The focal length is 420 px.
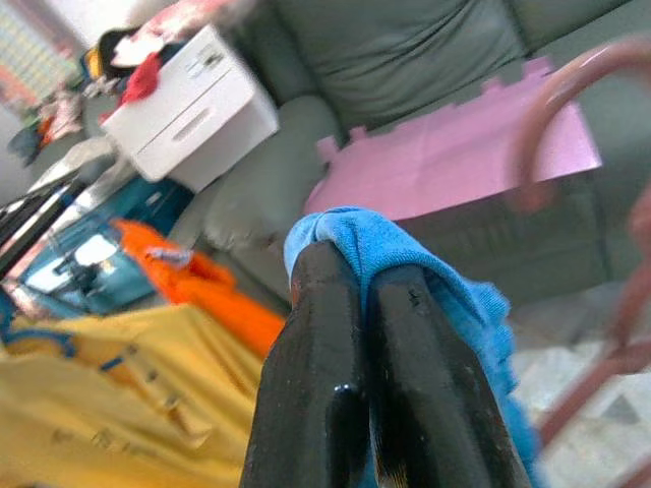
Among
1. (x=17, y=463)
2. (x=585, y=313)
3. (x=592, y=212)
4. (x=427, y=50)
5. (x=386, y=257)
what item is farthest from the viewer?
(x=427, y=50)

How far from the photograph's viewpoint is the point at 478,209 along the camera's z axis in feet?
2.24

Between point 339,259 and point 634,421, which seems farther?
point 634,421

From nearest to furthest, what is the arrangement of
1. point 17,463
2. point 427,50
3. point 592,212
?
point 17,463
point 592,212
point 427,50

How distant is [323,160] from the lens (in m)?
1.06

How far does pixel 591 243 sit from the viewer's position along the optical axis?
0.70m

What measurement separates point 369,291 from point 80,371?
53.0cm

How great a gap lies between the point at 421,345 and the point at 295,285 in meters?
0.03

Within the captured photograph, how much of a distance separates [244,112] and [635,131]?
0.79 meters

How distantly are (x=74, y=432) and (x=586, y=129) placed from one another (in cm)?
83.8

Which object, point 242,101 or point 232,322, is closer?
point 232,322

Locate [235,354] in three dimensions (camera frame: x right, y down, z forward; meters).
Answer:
(-0.127, 0.152, 0.568)

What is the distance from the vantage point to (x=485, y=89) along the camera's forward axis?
2.964 ft

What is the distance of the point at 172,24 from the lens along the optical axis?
3.365 ft

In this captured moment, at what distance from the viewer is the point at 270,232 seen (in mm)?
853

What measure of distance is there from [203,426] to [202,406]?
0.03 meters

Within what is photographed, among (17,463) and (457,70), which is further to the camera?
(457,70)

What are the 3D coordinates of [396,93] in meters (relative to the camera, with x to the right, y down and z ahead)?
(0.178, -0.394, 1.062)

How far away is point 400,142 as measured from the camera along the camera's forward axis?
934 millimetres

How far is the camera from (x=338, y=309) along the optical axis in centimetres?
6.9

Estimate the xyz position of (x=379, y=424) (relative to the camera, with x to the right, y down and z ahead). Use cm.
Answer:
(0.9, 3.0, 6.8)

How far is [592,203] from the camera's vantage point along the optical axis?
2.056 ft

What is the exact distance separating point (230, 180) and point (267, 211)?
0.641 feet
